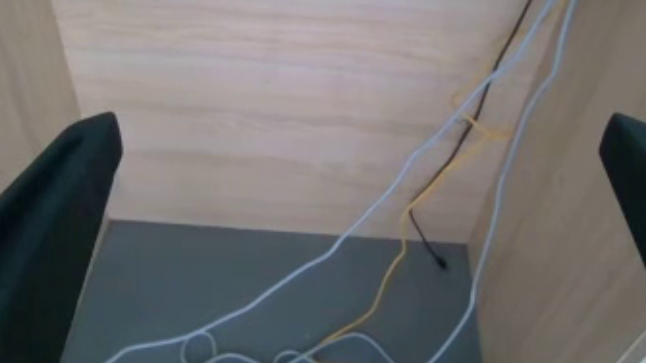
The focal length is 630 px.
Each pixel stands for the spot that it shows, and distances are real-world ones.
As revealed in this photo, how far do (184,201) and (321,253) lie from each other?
289 millimetres

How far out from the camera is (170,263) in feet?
4.163

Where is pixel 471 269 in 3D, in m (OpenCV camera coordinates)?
(0.294, 0.173, 1.292)

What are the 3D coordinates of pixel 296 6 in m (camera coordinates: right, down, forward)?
(-0.038, -0.255, 0.944)

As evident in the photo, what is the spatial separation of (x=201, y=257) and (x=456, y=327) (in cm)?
50.1

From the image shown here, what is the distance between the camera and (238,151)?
3.860ft

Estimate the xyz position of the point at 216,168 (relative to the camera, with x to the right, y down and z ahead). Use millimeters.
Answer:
(-195, -23, 1211)

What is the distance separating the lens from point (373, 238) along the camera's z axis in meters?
1.326

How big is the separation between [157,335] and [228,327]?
0.127m

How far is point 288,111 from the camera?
3.596ft

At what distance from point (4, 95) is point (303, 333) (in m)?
0.652

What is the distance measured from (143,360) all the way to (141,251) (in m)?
0.219

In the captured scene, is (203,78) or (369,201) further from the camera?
(369,201)

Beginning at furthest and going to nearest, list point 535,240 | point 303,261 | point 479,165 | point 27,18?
1. point 303,261
2. point 479,165
3. point 535,240
4. point 27,18

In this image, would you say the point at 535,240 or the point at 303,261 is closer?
the point at 535,240

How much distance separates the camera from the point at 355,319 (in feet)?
4.006

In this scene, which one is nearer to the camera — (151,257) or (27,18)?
(27,18)

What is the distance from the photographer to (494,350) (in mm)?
1135

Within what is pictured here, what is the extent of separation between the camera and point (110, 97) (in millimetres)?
1091

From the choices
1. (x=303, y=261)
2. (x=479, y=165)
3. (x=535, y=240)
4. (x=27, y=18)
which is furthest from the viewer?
(x=303, y=261)

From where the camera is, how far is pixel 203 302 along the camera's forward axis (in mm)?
1225

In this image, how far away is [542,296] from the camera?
0.945 metres

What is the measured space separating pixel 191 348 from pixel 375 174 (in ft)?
1.485
